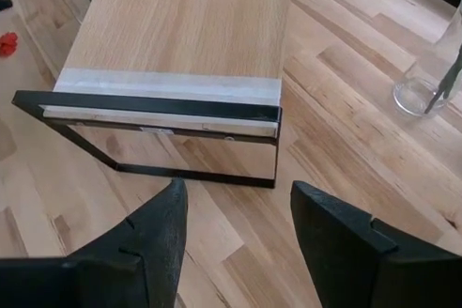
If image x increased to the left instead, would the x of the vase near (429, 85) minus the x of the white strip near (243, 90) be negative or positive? negative
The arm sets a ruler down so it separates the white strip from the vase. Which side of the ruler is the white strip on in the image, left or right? left
